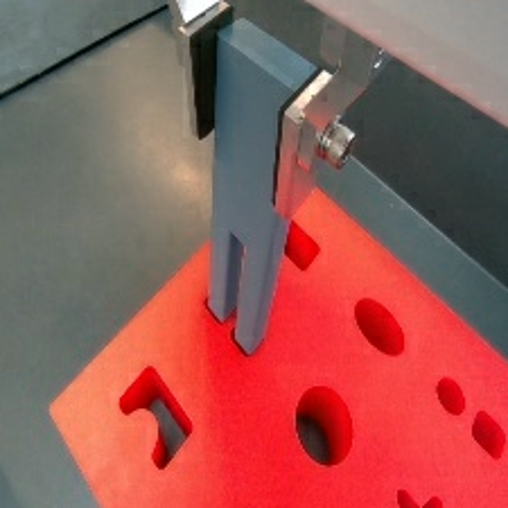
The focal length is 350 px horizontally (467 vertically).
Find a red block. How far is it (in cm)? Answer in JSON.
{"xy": [416, 414], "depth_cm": 21.8}
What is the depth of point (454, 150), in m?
0.319
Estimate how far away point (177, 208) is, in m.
0.340
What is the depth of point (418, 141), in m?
0.338
